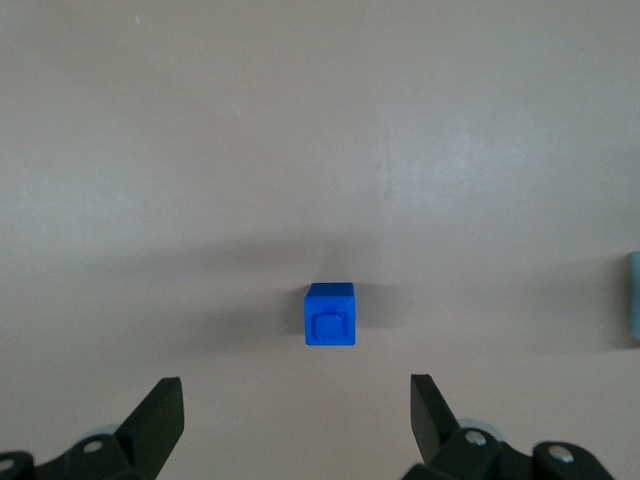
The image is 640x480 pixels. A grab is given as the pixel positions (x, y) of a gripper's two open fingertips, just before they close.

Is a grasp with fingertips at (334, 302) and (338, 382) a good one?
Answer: No

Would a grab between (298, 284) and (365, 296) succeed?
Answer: Yes

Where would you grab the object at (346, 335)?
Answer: [[296, 314], [366, 314]]

